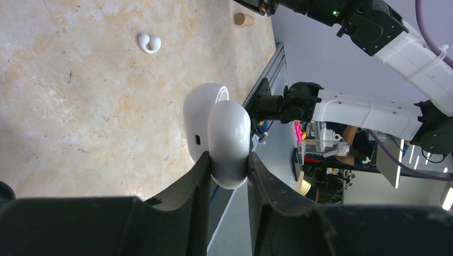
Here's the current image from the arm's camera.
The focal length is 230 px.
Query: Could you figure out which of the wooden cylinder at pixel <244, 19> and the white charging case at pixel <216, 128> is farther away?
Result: It would be the wooden cylinder.
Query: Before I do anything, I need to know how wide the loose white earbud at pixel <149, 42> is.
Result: That'd be about 2.6 centimetres.
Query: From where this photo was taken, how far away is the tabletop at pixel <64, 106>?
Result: 20.6 centimetres, roughly.
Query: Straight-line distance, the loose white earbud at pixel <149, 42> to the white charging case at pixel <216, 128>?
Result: They're about 21.2 centimetres apart.
